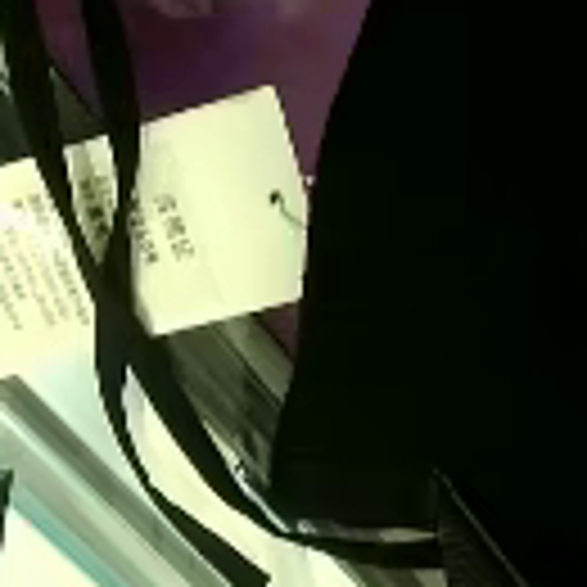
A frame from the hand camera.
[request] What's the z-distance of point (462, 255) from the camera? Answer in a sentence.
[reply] In this image, the depth of point (462, 255) is roughly 0.261 metres.
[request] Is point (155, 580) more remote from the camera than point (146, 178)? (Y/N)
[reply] Y
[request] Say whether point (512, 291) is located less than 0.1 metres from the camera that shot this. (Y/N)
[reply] N
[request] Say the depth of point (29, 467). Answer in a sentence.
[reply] From the viewpoint of this photo, point (29, 467) is 0.279 metres away.
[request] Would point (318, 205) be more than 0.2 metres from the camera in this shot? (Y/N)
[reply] Y
